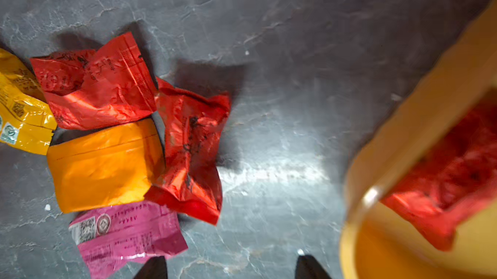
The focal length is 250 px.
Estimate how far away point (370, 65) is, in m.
0.15
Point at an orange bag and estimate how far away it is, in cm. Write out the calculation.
Pixel: (104, 167)
Endpoints: (98, 131), (117, 204)
Size in pixels = sqrt((117 - 98)**2 + (204 - 131)**2) = 75 px
True size ~ 5.4 cm
Distance = focal length * true size / size in pixels = 250 * 5.4 / 75 = 18.0 cm
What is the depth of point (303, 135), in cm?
17.2
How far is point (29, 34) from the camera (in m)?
0.21
